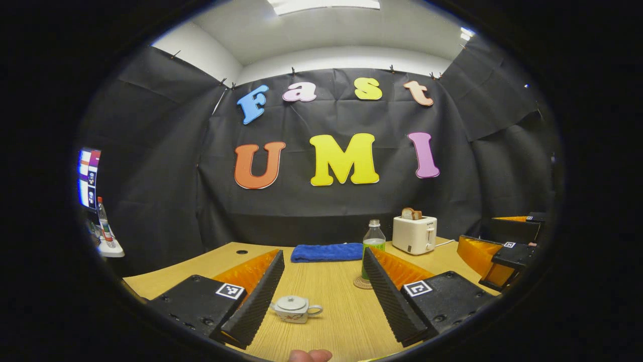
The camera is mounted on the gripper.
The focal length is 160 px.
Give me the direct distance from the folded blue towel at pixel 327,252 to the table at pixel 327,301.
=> Roughly 29.5cm.
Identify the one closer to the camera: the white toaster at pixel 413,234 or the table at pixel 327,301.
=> The table.
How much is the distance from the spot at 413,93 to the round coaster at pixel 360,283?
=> Roughly 118.0cm.
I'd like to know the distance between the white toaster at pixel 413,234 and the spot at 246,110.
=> Roughly 118.3cm.
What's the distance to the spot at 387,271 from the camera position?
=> Roughly 9.7cm.
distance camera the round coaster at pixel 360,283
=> Roughly 33.2cm.
